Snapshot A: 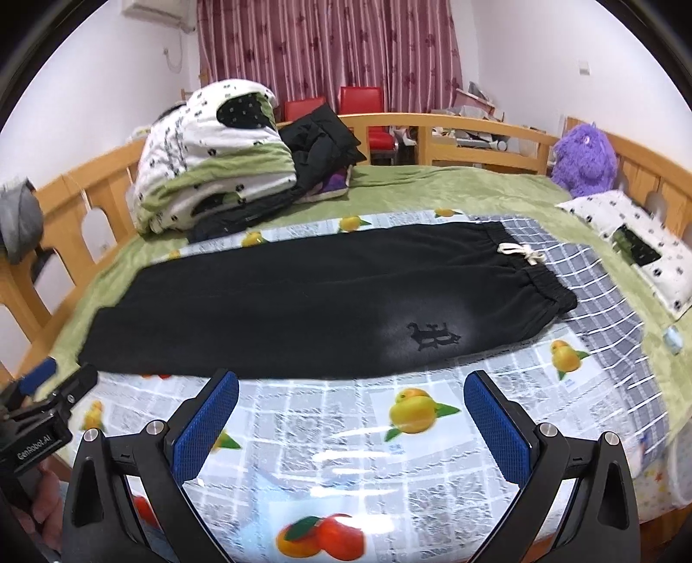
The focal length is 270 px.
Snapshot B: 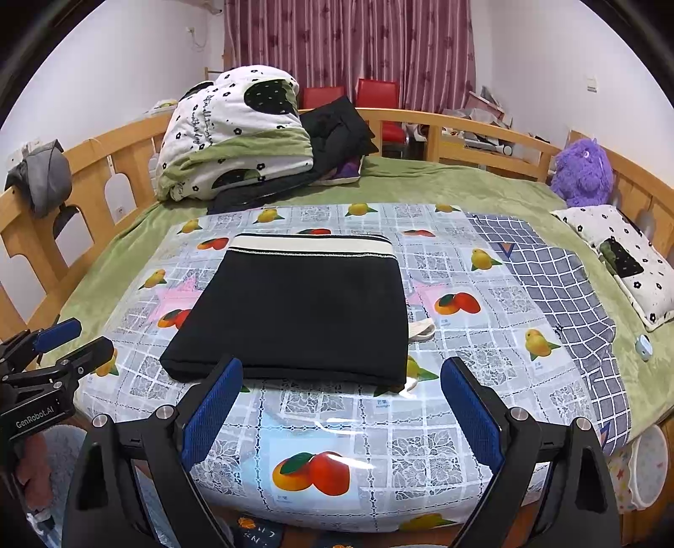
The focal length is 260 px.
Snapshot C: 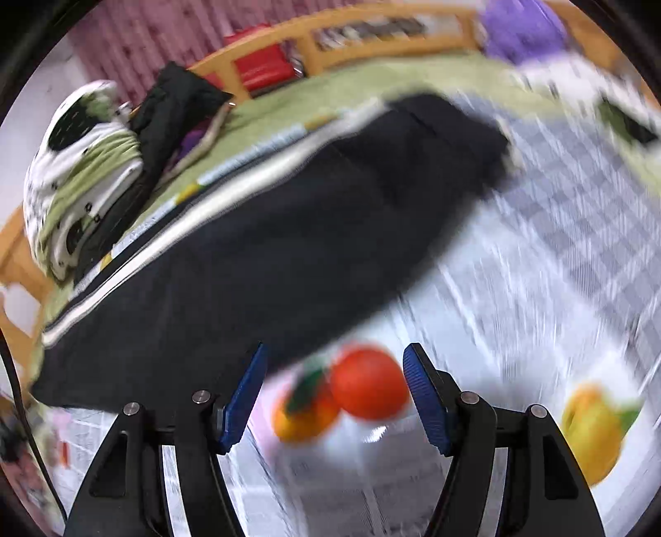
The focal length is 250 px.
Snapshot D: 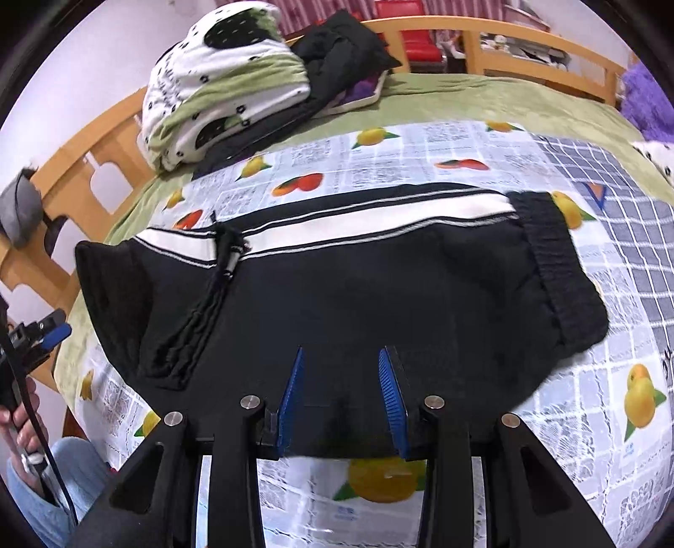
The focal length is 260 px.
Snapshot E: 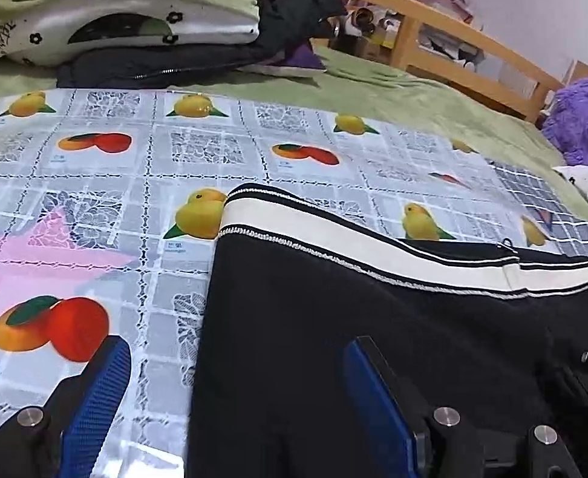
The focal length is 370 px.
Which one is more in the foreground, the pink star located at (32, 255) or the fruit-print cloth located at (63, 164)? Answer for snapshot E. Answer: the pink star
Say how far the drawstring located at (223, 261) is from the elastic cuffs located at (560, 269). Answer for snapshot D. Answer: 33.9 cm
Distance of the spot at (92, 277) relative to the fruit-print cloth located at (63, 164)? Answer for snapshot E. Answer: 16.3 cm
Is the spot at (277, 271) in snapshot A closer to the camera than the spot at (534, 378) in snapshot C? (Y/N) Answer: N
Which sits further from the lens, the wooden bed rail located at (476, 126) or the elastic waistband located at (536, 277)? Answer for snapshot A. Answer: the wooden bed rail
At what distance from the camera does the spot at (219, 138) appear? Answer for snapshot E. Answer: 43.5 cm
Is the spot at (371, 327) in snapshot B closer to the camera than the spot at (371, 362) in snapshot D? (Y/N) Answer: N
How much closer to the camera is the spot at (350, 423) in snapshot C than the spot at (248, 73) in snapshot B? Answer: 53.1 cm
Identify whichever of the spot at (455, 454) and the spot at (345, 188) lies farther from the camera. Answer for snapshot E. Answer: the spot at (345, 188)
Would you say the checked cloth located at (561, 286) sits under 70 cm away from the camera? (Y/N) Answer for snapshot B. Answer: Y
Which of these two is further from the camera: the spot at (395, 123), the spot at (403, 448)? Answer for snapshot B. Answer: the spot at (395, 123)
